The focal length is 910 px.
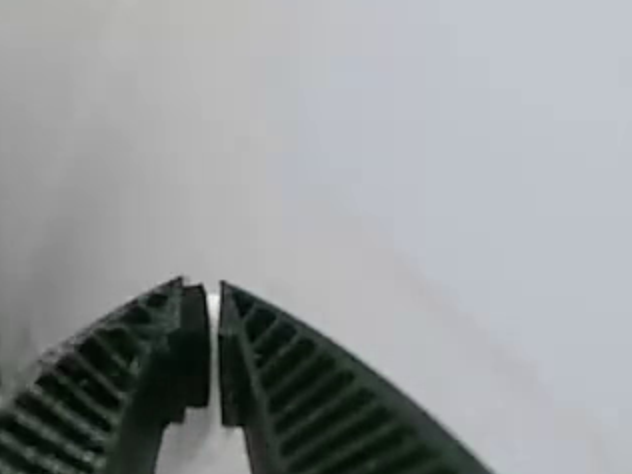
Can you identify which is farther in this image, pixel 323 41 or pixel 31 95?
pixel 31 95

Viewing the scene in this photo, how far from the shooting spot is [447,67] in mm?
726

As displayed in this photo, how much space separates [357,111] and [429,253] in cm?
17.0

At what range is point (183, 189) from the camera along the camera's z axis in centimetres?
107.2

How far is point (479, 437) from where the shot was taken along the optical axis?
25.31 inches

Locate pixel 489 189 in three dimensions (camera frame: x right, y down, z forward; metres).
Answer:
(0.125, -0.035, 0.668)

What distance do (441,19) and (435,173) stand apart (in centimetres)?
13.0

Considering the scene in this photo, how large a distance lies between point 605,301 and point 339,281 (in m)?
0.270

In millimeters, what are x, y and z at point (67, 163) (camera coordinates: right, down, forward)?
(-396, -116, 1421)

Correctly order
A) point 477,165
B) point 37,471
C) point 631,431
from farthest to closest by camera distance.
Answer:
point 477,165, point 631,431, point 37,471

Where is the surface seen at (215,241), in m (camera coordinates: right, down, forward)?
(-0.110, 0.005, 0.987)

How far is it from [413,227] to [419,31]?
0.555 feet

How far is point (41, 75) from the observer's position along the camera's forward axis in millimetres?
1392

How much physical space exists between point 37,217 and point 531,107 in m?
1.024

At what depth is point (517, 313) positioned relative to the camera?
63.0 cm

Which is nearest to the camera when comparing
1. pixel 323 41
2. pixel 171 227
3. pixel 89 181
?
pixel 323 41

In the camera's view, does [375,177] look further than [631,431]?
Yes

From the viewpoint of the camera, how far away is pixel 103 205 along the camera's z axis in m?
1.270

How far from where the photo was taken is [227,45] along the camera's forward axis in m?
1.041

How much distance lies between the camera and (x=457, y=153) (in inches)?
27.54

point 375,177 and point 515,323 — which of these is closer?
point 515,323

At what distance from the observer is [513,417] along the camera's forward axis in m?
0.621

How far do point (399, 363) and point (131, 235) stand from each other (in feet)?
1.821
